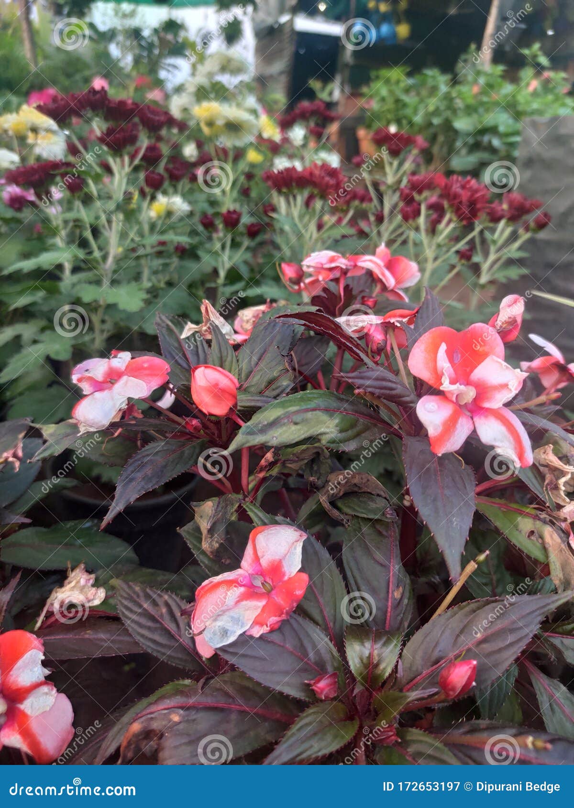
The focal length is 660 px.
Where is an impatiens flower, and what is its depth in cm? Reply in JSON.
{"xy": [469, 391], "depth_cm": 26.1}
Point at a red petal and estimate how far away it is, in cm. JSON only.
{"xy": [280, 604], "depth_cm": 27.0}
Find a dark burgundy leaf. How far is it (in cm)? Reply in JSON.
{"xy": [441, 497], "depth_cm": 26.0}
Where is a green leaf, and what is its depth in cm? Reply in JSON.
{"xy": [210, 722], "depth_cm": 25.3}
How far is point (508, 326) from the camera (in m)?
0.305
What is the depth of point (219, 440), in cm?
33.0
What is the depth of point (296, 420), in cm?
27.5
